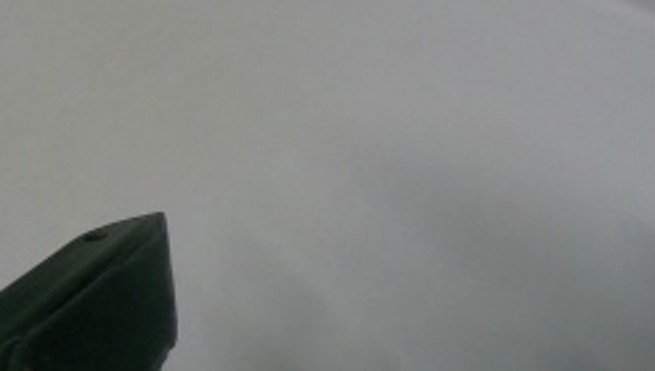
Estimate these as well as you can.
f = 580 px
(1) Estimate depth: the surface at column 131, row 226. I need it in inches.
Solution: Roughly 3.4 in from the viewpoint.
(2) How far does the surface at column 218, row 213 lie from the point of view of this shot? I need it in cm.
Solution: It's about 15.9 cm away.
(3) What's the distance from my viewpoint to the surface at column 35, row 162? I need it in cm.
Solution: That's 18.3 cm.
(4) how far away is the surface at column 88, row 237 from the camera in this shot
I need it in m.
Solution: Around 0.084 m.
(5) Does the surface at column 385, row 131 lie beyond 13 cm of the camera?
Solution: yes
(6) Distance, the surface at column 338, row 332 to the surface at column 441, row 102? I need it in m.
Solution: Straight line: 0.074 m.
